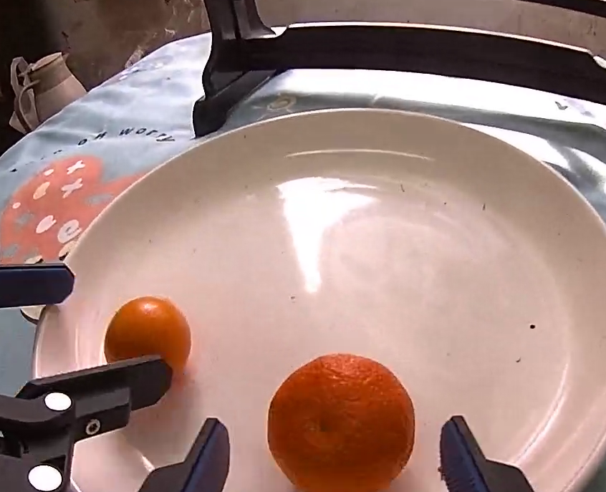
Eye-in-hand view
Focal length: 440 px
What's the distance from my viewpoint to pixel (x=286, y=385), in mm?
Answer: Approximately 126mm
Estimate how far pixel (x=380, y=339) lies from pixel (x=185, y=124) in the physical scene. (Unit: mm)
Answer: Approximately 275mm
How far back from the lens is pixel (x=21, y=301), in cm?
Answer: Approximately 16.1cm
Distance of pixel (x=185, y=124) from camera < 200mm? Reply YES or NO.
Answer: NO
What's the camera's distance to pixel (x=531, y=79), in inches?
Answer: Approximately 11.1in
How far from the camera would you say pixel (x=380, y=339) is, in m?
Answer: Approximately 0.172m
